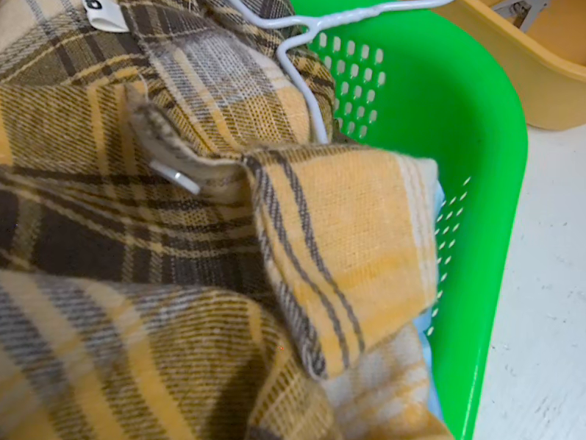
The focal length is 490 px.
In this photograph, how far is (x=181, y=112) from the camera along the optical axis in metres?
0.16

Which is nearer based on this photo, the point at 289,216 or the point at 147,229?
the point at 289,216

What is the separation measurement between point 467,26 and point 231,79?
17.6 centimetres

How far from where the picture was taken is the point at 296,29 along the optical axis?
216 millimetres

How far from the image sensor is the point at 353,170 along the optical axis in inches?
4.50

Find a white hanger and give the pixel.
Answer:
(273,19)

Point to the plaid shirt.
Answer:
(40,258)

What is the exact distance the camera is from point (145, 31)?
18.1 centimetres

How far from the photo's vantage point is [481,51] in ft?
0.73

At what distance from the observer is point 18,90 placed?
0.469 ft

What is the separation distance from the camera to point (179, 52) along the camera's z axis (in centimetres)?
17.6

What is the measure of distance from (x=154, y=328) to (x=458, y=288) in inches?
4.87

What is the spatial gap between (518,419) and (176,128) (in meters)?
0.22

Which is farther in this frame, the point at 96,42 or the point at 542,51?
the point at 542,51

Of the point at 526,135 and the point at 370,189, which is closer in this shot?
the point at 370,189

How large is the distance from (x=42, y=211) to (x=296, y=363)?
76mm

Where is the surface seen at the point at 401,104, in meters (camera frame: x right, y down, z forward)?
(0.054, -0.053, 0.248)

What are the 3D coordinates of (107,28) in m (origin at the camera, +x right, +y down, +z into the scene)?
(-0.066, -0.064, 0.178)

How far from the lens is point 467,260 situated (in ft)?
0.61
